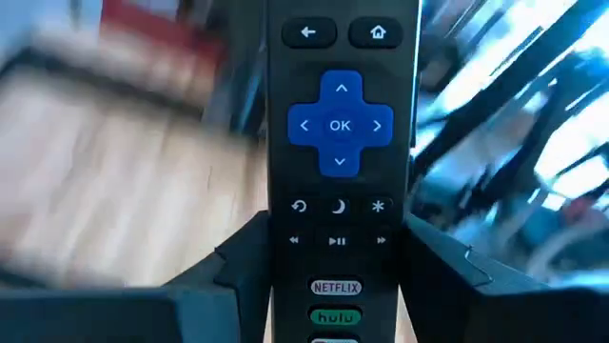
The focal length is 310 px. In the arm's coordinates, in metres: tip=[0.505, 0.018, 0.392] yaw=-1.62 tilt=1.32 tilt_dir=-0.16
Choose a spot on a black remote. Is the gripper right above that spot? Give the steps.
Black remote: at (341, 143)
Spot straight below the gripper: (335, 227)
Gap right in the image: about -0.016 m
Gap up in the image: about -0.007 m, after correcting for the viewing angle (in raw pixels, the point is above the landing spot)
Image right, in the arm's axes = (cos(yaw), sin(yaw)) = (cos(-1.62), sin(-1.62)) = (-0.049, -0.999)
Image up, in the arm's axes = (-sin(yaw), cos(yaw)) = (0.999, -0.049)
Move = gap right * image right + gap up * image up = -0.016 * (-0.049, -0.999) + (-0.007) * (0.999, -0.049) = (-0.006, 0.016) m
Target = tip + move = (0.505, 0.018) + (-0.006, 0.016) = (0.499, 0.034) m
Distance to move = sqrt((-0.006)^2 + 0.016^2) = 0.017 m
Lined up (within 0.02 m)? 0.017 < 0.02, so yes
